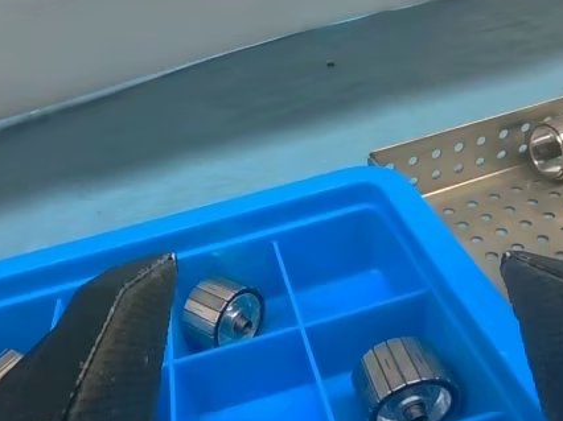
farther object (the surface at [8, 293] | the surface at [526, 83]) = surface at [526, 83]
distance from camera to the surface at [341, 27] (m) = 0.604
farther from camera (the surface at [407, 161] vs the surface at [196, 192]) = surface at [196, 192]
distance from camera to the surface at [419, 206] (m) = 0.224
viewer distance to the surface at [124, 102] (m) = 0.547
